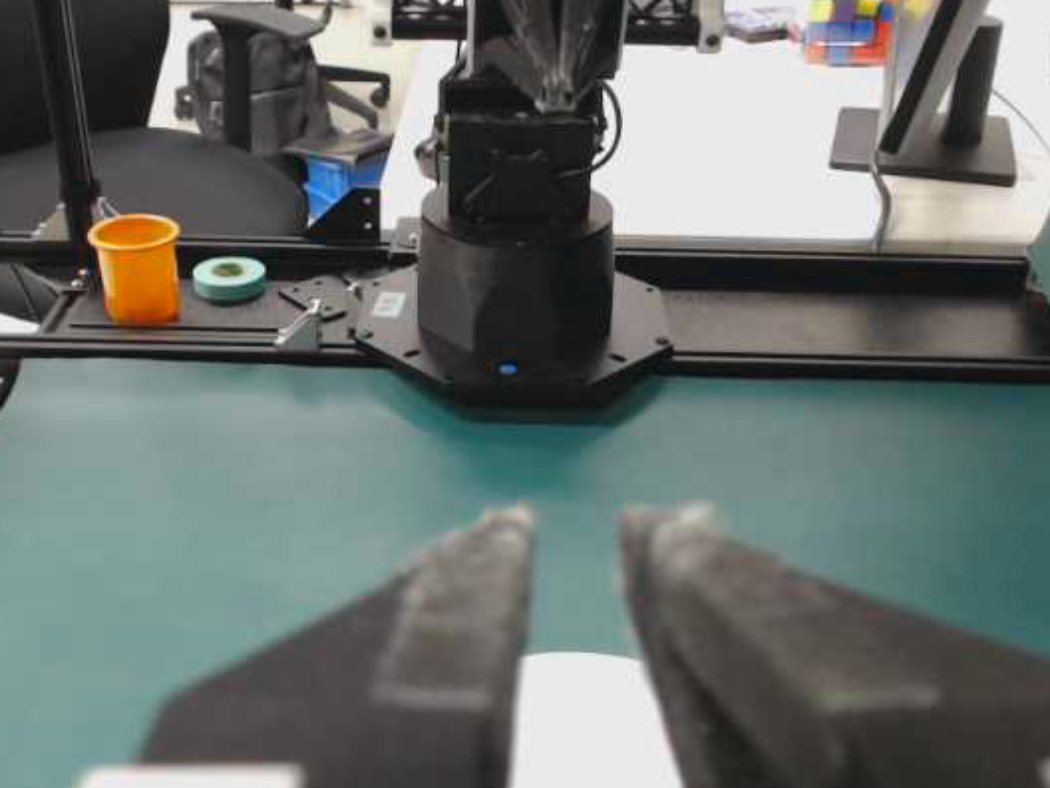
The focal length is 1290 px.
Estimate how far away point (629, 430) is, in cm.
74.5
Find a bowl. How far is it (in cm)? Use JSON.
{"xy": [603, 785], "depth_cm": 49.3}
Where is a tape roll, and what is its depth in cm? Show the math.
Position in the image: (227, 279)
Edges: (191, 281), (265, 281)
Size in pixels = 265 - 191 = 74 px
Actual size: about 4.7 cm
Distance = focal length * actual size / size in pixels = 1290 * 4.7 / 74 = 81.9 cm
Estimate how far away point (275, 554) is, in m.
0.64
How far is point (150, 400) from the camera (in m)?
0.76
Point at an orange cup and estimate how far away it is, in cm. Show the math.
Position in the image: (136, 267)
Edges: (101, 271), (178, 269)
Size in pixels = sqrt((178 - 101)^2 + (271 - 269)^2) = 77 px
Actual size: about 4.7 cm
Distance = focal length * actual size / size in pixels = 1290 * 4.7 / 77 = 78.7 cm
